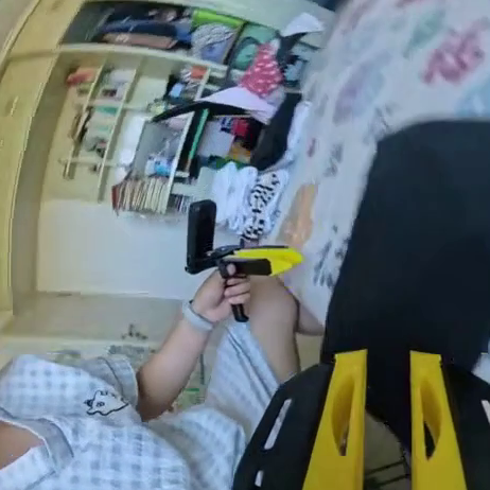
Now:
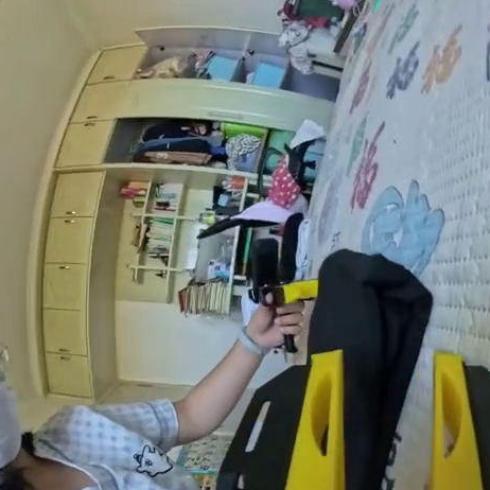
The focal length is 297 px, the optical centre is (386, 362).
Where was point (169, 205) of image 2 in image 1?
[116, 92]
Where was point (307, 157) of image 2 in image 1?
[294, 50]
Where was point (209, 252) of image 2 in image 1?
[151, 144]
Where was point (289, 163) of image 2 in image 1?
[277, 50]
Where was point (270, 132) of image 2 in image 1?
[246, 24]
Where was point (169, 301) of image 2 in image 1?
[100, 199]
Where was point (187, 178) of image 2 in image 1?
[141, 64]
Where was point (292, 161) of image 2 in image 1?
[281, 49]
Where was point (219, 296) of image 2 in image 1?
[156, 194]
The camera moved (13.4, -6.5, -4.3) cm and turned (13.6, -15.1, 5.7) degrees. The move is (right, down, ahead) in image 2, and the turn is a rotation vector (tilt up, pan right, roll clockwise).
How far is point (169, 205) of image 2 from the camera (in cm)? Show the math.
Match in image 1: (116, 92)
Lens distortion: too large to triangulate
Estimated depth ≈ 196.1 cm
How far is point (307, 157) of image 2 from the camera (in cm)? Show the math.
Match in image 1: (294, 50)
Lens distortion: too large to triangulate
Estimated depth ≈ 115.2 cm
